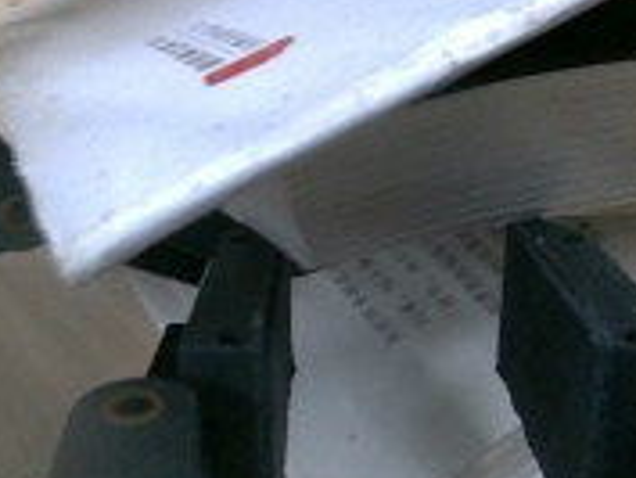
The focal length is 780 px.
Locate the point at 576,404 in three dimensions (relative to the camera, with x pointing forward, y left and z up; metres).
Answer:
(0.074, -0.025, -0.016)

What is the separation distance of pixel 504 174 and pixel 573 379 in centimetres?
2.6

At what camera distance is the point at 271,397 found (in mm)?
72

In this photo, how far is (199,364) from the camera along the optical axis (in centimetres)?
7.0

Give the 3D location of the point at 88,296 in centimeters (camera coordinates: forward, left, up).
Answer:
(17.9, 5.2, -1.3)

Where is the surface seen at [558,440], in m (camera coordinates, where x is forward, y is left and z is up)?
(0.079, -0.024, -0.020)

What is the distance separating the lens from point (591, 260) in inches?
3.32

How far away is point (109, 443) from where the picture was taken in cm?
6.2

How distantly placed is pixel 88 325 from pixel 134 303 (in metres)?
0.01

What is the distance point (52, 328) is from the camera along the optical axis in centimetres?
17.7

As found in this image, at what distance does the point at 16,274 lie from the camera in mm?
186

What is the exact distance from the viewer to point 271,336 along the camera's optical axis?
0.08 metres

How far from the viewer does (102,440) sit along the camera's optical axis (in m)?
0.06

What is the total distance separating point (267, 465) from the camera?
0.07m
